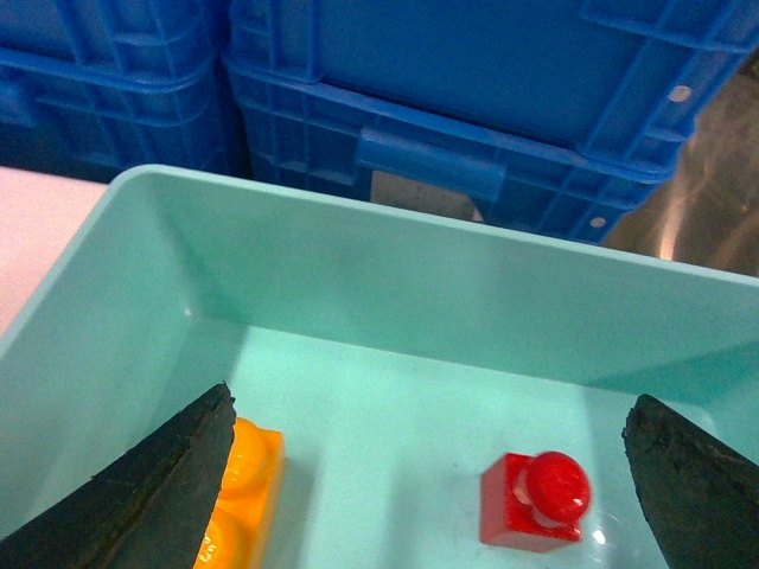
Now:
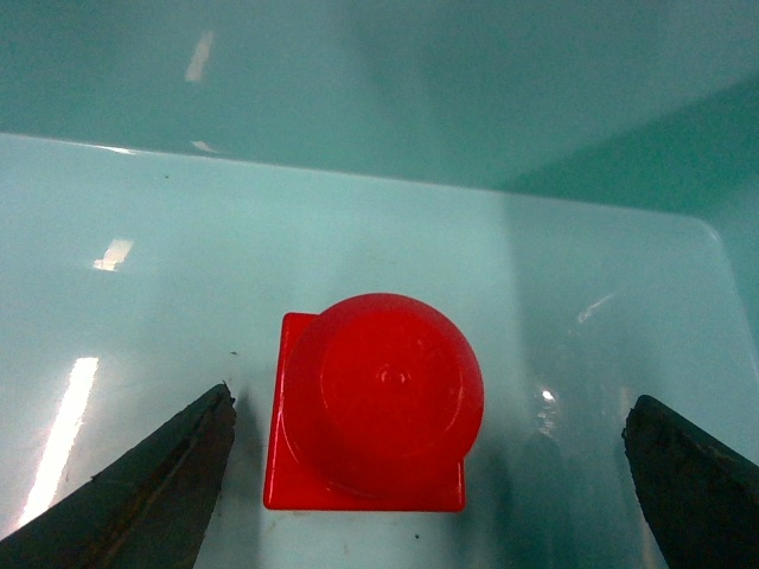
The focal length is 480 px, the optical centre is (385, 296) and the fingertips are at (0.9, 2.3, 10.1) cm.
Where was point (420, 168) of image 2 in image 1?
[539, 370]
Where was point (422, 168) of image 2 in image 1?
[540, 370]
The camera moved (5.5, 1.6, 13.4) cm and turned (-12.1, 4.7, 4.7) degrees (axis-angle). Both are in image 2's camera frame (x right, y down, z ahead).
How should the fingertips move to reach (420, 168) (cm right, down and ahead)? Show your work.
In image 1: (539, 370)
Lens distortion: small
With the camera's turn undone = (539, 370) rotated by (12.1, -4.7, -4.7) degrees = (497, 257)
Parallax in y = 257 - 168 = 89 px
Pixels from centre = 257 - 296 = -39 px
Depth = (focal length * move down - pixels from centre * move ahead) / parallax = (480 * 1.6 - (-39) * 13.4) / 89 = (768 - (-522.6)) / 89 = 1290.6 / 89 = 14.5 cm
Right of the camera = (x - centre x) * depth / focal length = (420 - 385) * 14.5 / 480 = 1.1 cm
Down from the camera = (y - centre y) * depth / focal length = (168 - 296) * 14.5 / 480 = -3.9 cm
From the fingertips = (right, down, depth) - fingertips = (1.1, -3.9, 14.5) - (0.9, 2.3, 10.1) = (0.2, -6.2, 4.4) cm
Is that point where the fingertips would close? no
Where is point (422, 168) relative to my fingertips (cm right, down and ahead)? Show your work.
In image 1: (540, 370)
Lens distortion: small
With the camera's turn undone = (540, 370) rotated by (12.1, -4.7, -4.7) degrees = (498, 257)
Parallax in y = 257 - 168 = 89 px
Pixels from centre = 257 - 296 = -39 px
Depth = (focal length * move down - pixels from centre * move ahead) / parallax = (480 * 1.6 - (-39) * 13.4) / 89 = (768 - (-522.6)) / 89 = 1290.6 / 89 = 14.5 cm
Right of the camera = (x - centre x) * depth / focal length = (422 - 385) * 14.5 / 480 = 1.1 cm
Down from the camera = (y - centre y) * depth / focal length = (168 - 296) * 14.5 / 480 = -3.9 cm
From the fingertips = (right, down, depth) - fingertips = (1.1, -3.9, 14.5) - (0.9, 2.3, 10.1) = (0.2, -6.2, 4.4) cm
Is that point where the fingertips would close? no
